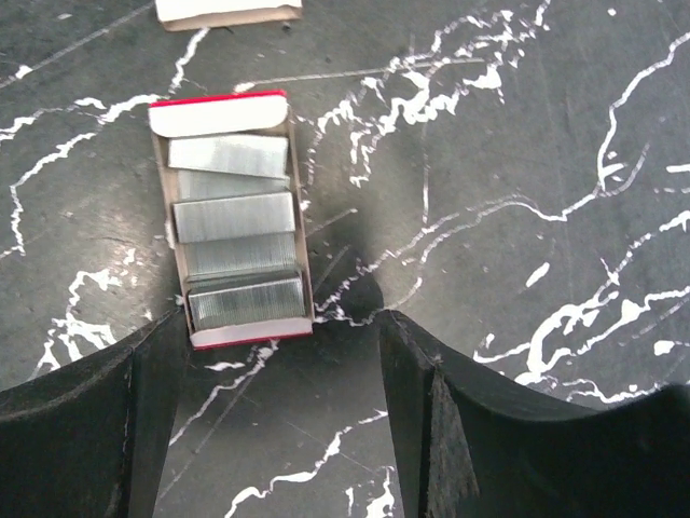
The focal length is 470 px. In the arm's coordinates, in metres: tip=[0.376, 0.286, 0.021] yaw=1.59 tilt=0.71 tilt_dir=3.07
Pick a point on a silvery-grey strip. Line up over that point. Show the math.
Silvery-grey strip: pixel (240, 153)
Spot straight below the gripper: (281, 315)
Offset right in the picture ≈ -0.012 m
Offset up in the picture ≈ 0.051 m
Picture right, in the arm's axes = (cos(yaw), sin(yaw)) = (cos(1.59), sin(1.59)) = (-0.019, 1.000)
Picture up, in the arm's axes = (-sin(yaw), cos(yaw)) = (-1.000, -0.019)
Move = offset right * picture right + offset up * picture up = -0.012 * (-0.019, 1.000) + 0.051 * (-1.000, -0.019) = (-0.051, -0.013) m
Goal = tip + move = (0.376, 0.286) + (-0.051, -0.013) = (0.325, 0.273) m
Distance to move = sqrt((-0.051)^2 + (-0.013)^2) = 0.053 m
Lined up already (within 0.02 m)? 0.053 >= 0.02, so no
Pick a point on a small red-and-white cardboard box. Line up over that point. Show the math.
Small red-and-white cardboard box: pixel (253, 112)
Spot straight below the gripper: (281, 315)
Offset right in the picture ≈ -0.008 m
Offset up in the picture ≈ 0.062 m
Picture right, in the arm's axes = (cos(yaw), sin(yaw)) = (cos(1.59), sin(1.59)) = (-0.019, 1.000)
Picture up, in the arm's axes = (-sin(yaw), cos(yaw)) = (-1.000, -0.019)
Move = offset right * picture right + offset up * picture up = -0.008 * (-0.019, 1.000) + 0.062 * (-1.000, -0.019) = (-0.062, -0.009) m
Goal = tip + move = (0.376, 0.286) + (-0.062, -0.009) = (0.314, 0.277) m
Distance to move = sqrt((-0.062)^2 + (-0.009)^2) = 0.063 m
Lined up already (within 0.02 m)? 0.063 >= 0.02, so no
